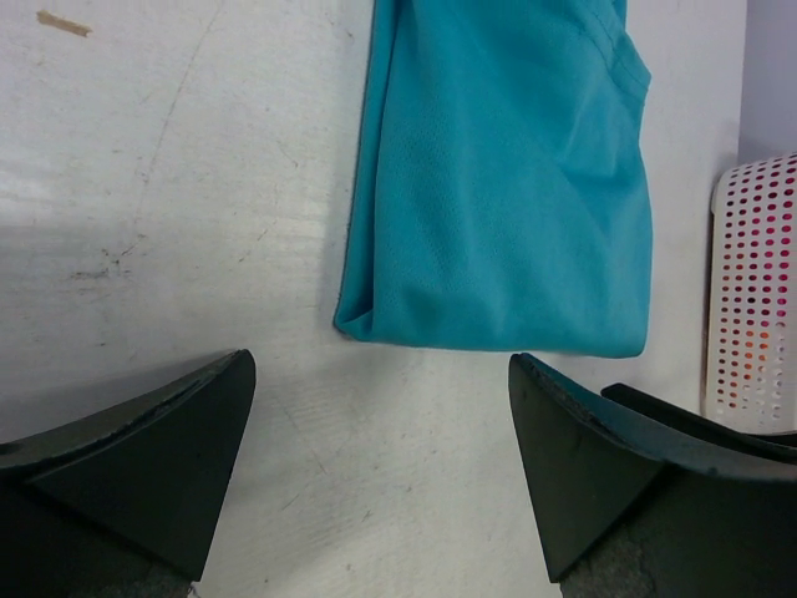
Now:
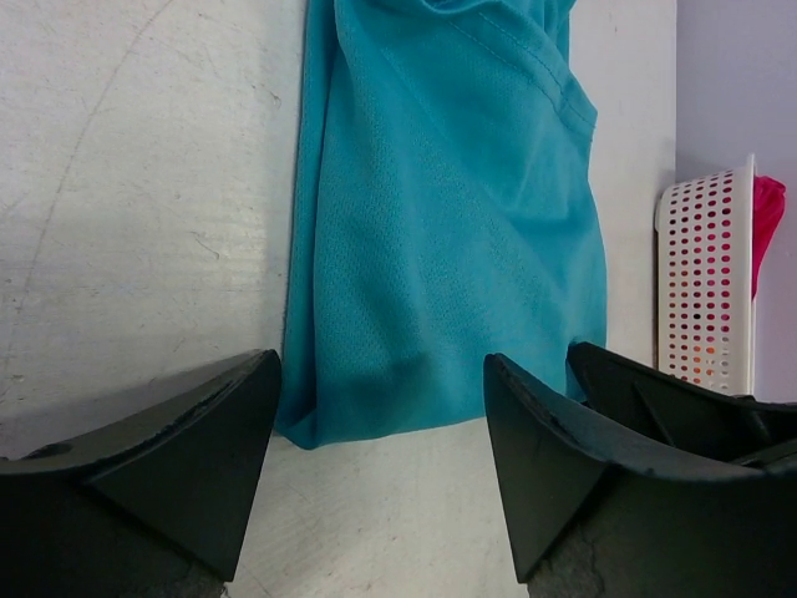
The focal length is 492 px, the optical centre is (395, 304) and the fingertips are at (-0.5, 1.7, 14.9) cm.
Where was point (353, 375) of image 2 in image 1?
[406, 281]
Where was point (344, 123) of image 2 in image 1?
[408, 59]
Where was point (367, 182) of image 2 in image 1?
[428, 111]
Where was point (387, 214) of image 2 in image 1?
[443, 140]
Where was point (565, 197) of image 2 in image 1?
[614, 155]
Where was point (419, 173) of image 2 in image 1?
[472, 107]
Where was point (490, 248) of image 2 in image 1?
[536, 187]
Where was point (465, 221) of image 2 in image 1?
[514, 157]
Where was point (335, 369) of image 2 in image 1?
[391, 274]
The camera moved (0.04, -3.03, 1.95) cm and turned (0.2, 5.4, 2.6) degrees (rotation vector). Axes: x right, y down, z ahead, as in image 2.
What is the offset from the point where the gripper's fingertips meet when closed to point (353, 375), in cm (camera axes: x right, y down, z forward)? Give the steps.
In image 1: (406, 281)
Lens distortion: small
Without the rotation = (406, 281) rotated by (-0.2, -5.4, -2.6) degrees = (359, 283)
Shift in y = 283 − 375 = -92 px
Pixels from centre = 283 − 304 = -21 px
Depth = (focal length × move down − pixels from centre × move ahead) / shift = (492 × (-3.03) − (-21) × 1.95) / (-92) = (-1490.76 − (-40.95)) / (-92) = -1449.81 / (-92) = 15.8 cm
Right of the camera = (x − centre x) × depth / focal length = (353 − 395) × 15.8 / 492 = -1.3 cm
Down from the camera = (y − centre y) × depth / focal length = (375 − 304) × 15.8 / 492 = 2.3 cm
From the fingertips = (right, down, depth) − fingertips = (-1.3, 2.3, 15.8) − (-0.5, 1.7, 14.9) = (-0.8, 0.6, 0.9) cm
Is that point where the fingertips would close? maybe
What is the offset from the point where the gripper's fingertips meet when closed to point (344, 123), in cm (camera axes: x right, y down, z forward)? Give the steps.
In image 1: (408, 59)
Lens distortion: small
Without the rotation = (408, 59) rotated by (-0.2, -5.4, -2.6) degrees = (350, 61)
Shift in y = 61 − 123 = -62 px
Pixels from centre = 61 − 304 = -243 px
Depth = (focal length × move down − pixels from centre × move ahead) / shift = (492 × (-3.03) − (-243) × 1.95) / (-62) = (-1490.76 − (-473.85)) / (-62) = -1016.91 / (-62) = 16.4 cm
Right of the camera = (x − centre x) × depth / focal length = (344 − 395) × 16.4 / 492 = -1.7 cm
Down from the camera = (y − centre y) × depth / focal length = (123 − 304) × 16.4 / 492 = -6.0 cm
From the fingertips = (right, down, depth) − fingertips = (-1.7, -6.0, 16.4) − (-0.5, 1.7, 14.9) = (-1.2, -7.7, 1.5) cm
Is that point where the fingertips would close? no
